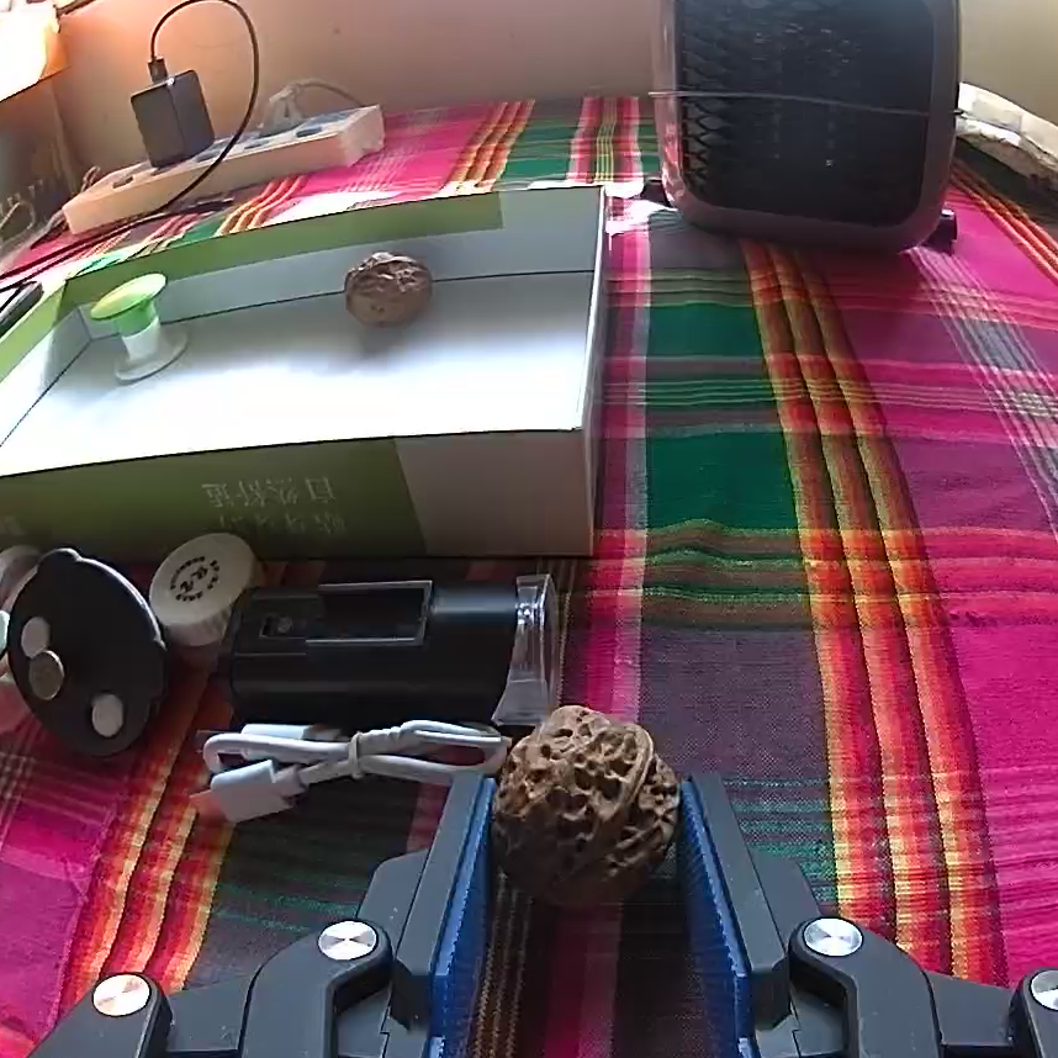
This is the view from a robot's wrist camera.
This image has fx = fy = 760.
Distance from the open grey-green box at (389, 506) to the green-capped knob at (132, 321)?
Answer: 17.1 cm
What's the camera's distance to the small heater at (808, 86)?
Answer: 21.7 cm
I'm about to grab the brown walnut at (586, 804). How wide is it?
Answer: 2.8 cm
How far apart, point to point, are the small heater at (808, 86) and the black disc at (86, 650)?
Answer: 28.3 cm
